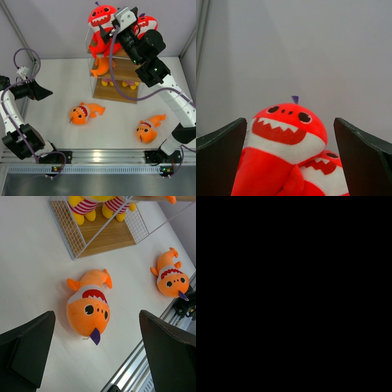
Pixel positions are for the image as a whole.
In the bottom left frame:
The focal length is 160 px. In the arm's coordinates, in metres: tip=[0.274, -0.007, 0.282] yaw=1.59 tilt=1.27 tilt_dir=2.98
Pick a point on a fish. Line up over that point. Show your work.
Fish: pixel (87, 308)
Spot straight below the gripper: (41, 336)
Offset right in the picture ≈ 0.076 m
Offset up in the picture ≈ 0.059 m
Picture right, in the arm's axes = (cos(yaw), sin(yaw)) = (cos(1.59), sin(1.59)) = (-0.019, 1.000)
Picture up, in the arm's axes = (-sin(yaw), cos(yaw)) = (-1.000, -0.019)
Move = offset right × picture right + offset up × picture up = 0.076 × (-0.019, 1.000) + 0.059 × (-1.000, -0.019) = (-0.060, 0.075) m
New position = tip + move = (0.274, -0.007) + (-0.060, 0.075) = (0.214, 0.068) m
Distance to move = √((-0.060)² + 0.075²) = 0.096 m
Already lined up (within 0.02 m)? 0.096 ≥ 0.02, so no
